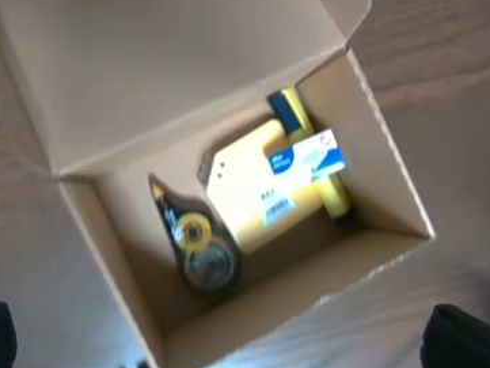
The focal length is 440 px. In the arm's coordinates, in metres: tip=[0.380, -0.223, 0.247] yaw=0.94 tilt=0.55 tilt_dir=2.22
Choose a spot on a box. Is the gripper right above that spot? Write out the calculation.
Box: pixel (147, 25)
Going straight down, the gripper lands at: (157, 234)
Error right in the image ≈ -0.013 m
Error up in the image ≈ 0.132 m
Image right, in the arm's axes = (cos(yaw), sin(yaw)) = (cos(0.94), sin(0.94)) = (0.590, 0.808)
Image up, in the arm's axes = (-sin(yaw), cos(yaw)) = (-0.808, 0.590)
Move = error right × image right + error up × image up = -0.013 × (0.590, 0.808) + 0.132 × (-0.808, 0.590) = (-0.114, 0.067) m
Target = tip + move = (0.380, -0.223) + (-0.114, 0.067) = (0.266, -0.156) m
Distance to move = √((-0.114)² + 0.067²) = 0.132 m
Lined up (within 0.02 m)? 0.132 ≥ 0.02, so no
